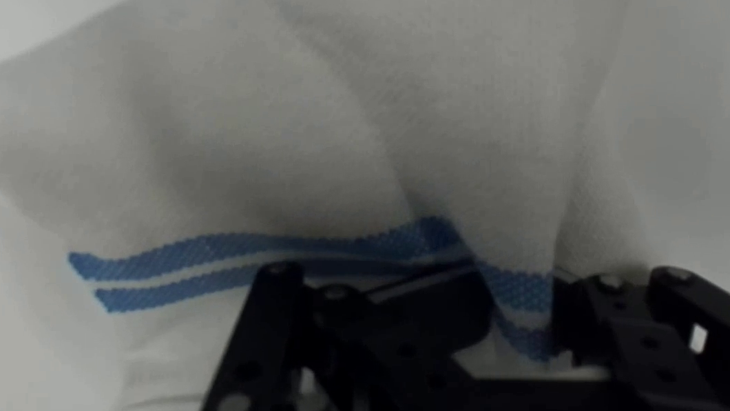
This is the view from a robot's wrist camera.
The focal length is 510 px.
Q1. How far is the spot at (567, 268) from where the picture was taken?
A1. Around 15.5 cm.

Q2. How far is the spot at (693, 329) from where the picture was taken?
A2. Around 10.8 cm.

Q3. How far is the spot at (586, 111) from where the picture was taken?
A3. Around 14.4 cm.

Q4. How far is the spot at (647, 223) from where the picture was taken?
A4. Around 15.2 cm.

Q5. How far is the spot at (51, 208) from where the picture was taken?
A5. Around 16.0 cm.

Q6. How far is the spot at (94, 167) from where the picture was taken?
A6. Around 15.5 cm.

